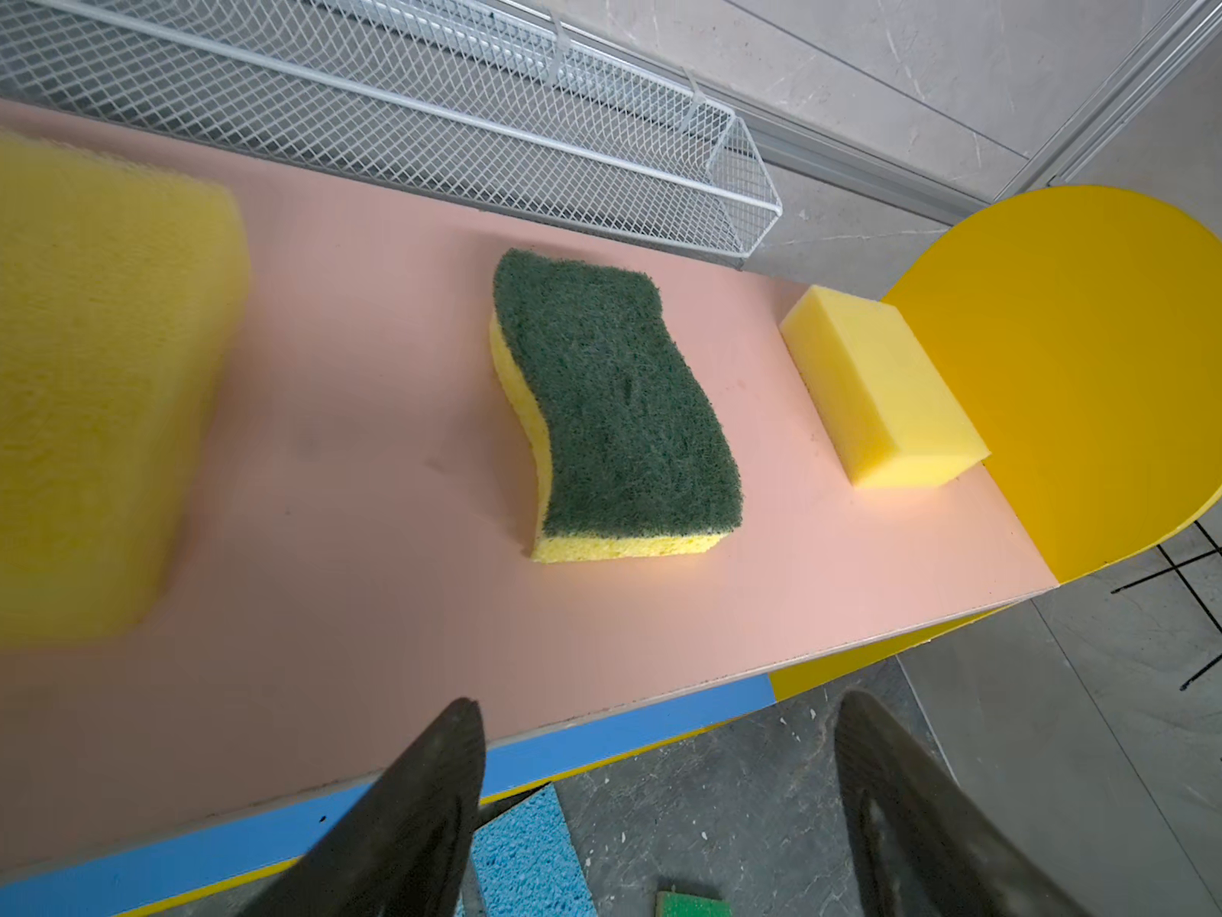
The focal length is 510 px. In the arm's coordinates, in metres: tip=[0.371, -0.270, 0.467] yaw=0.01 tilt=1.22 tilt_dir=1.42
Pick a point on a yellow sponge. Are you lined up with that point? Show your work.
Yellow sponge: at (85, 253)
Spot straight below the gripper: (577, 782)
Gap right in the image ~ -0.138 m
Gap up in the image ~ 0.085 m
Image right, in the arm's axes = (cos(yaw), sin(yaw)) = (cos(0.01), sin(0.01)) = (1.000, 0.010)
Image up, in the arm's axes = (-sin(yaw), cos(yaw)) = (-0.010, 1.000)
Move = gap right * image right + gap up * image up = -0.138 * (1.000, 0.010) + 0.085 * (-0.010, 1.000) = (-0.139, 0.084) m
Goal = tip + move = (0.371, -0.270) + (-0.139, 0.084) = (0.232, -0.186) m
Distance to move = sqrt((-0.139)**2 + 0.084**2) = 0.162 m
Lined up (within 0.02 m)? 0.162 >= 0.02, so no
